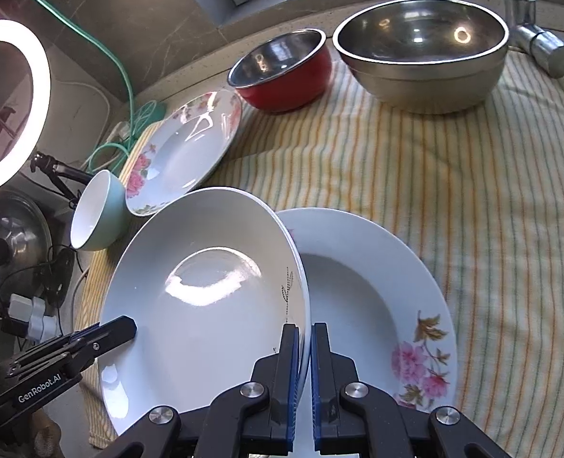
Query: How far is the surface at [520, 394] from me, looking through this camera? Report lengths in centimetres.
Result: 10.5 cm.
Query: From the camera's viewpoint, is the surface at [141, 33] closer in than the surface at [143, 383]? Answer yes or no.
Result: No.
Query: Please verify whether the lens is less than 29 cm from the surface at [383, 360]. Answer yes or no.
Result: Yes.
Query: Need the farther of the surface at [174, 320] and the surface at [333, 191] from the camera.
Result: The surface at [333, 191].
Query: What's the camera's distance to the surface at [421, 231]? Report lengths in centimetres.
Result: 17.8 cm.
